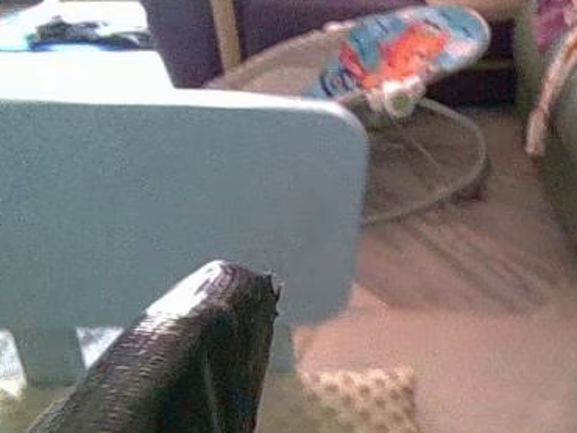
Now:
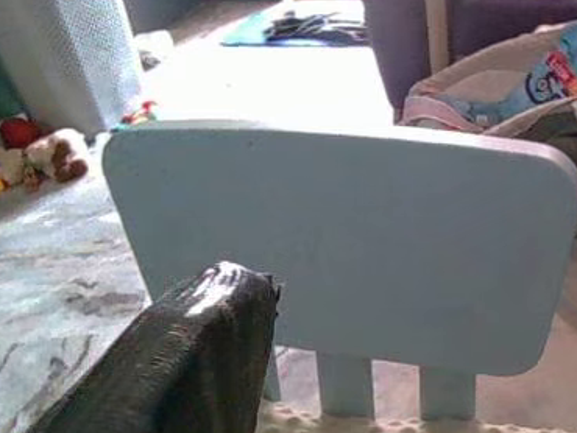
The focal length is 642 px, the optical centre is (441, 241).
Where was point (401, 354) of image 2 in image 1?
hidden
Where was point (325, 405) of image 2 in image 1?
hidden
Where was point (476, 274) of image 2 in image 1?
[282, 230]
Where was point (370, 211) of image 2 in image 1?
[171, 178]
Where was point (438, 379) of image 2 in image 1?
hidden
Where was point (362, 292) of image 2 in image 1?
[171, 261]
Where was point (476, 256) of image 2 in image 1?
[280, 212]
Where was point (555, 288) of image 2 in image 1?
[356, 235]
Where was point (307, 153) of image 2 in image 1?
[99, 125]
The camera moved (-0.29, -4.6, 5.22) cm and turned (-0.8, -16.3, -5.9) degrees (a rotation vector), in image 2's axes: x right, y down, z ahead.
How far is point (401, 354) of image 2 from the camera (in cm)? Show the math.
Same point in image 1: hidden, so can't triangulate
Depth by eye ≈ 52.9 cm
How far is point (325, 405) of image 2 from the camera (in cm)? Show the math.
Same point in image 1: hidden, so can't triangulate
Depth by eye ≈ 56.8 cm
